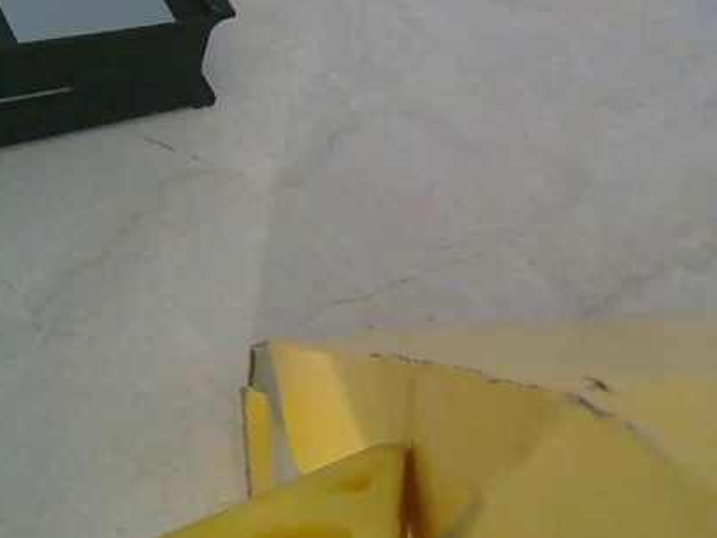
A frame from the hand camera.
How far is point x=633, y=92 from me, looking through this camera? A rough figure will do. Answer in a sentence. Judging by eye, point x=633, y=92 is 321 mm from the camera.
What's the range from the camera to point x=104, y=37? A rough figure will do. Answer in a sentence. The picture puts point x=104, y=37 at a depth of 187 mm.
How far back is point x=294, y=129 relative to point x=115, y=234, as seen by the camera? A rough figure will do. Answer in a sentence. The difference in camera distance, point x=294, y=129 minus point x=115, y=234, is 39 mm.
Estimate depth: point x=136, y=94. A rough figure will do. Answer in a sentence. From where the picture was taken, point x=136, y=94 is about 213 mm away.
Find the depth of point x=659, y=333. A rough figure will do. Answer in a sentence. From the viewpoint of this photo, point x=659, y=333 is 250 mm away.
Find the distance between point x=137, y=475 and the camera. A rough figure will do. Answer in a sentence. Point x=137, y=475 sits 177 mm from the camera.
